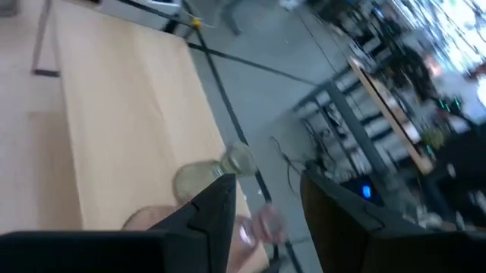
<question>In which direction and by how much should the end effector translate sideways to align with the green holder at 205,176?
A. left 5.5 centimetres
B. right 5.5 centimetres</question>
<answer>A</answer>
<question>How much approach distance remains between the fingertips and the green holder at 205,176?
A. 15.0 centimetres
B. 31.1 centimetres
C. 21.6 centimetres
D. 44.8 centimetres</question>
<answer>A</answer>
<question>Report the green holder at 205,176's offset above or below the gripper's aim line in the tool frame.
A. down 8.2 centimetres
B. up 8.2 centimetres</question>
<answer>A</answer>
